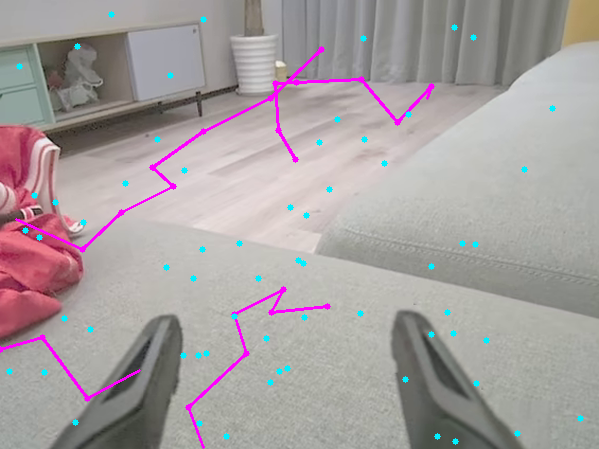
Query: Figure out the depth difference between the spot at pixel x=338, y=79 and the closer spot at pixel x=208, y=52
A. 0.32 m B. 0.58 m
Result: B.
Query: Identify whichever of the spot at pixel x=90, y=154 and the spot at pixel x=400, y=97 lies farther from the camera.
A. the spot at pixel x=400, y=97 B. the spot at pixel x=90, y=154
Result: A.
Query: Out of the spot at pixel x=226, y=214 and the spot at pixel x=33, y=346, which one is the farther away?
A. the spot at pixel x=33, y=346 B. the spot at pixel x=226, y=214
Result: B.
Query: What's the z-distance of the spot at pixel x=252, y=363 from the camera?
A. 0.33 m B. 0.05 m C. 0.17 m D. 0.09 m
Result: A.
